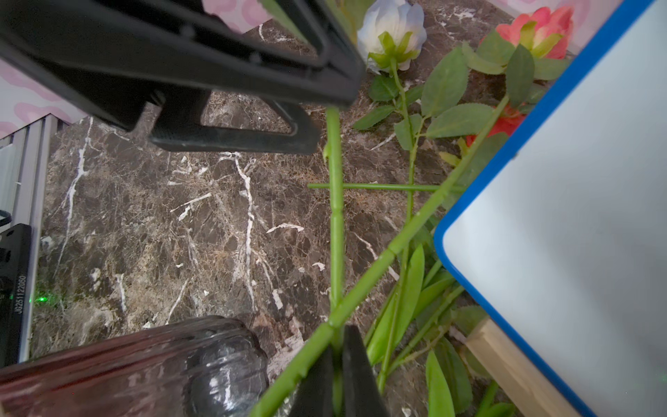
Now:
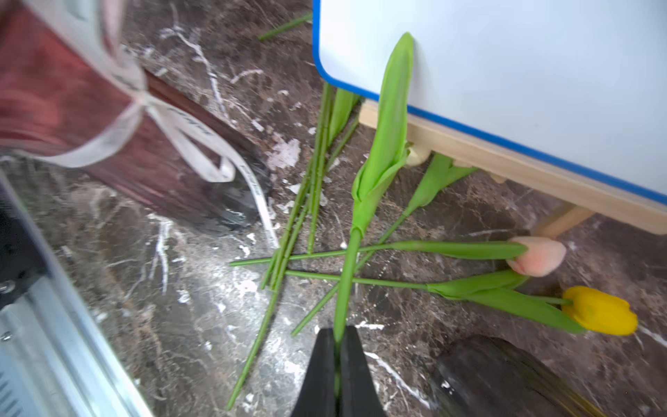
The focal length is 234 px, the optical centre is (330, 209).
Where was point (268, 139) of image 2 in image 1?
[283, 325]
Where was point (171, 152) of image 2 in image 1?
out of view
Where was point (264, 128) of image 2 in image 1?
[283, 306]
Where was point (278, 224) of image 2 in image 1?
out of view
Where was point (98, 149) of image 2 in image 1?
out of view
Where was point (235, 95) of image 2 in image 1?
[265, 249]
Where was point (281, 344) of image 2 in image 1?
out of view
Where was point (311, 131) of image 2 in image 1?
hidden
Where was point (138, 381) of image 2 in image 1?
out of view
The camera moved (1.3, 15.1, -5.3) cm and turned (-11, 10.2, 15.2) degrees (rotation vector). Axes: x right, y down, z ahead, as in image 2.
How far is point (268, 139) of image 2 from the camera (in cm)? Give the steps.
In image 1: (283, 325)
Lens distortion: small, but non-square pixels can throw off triangulation
Estimated depth ~ 28.2 cm
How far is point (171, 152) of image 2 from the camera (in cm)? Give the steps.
In image 1: out of view, so can't triangulate
Estimated depth ~ 13.4 cm
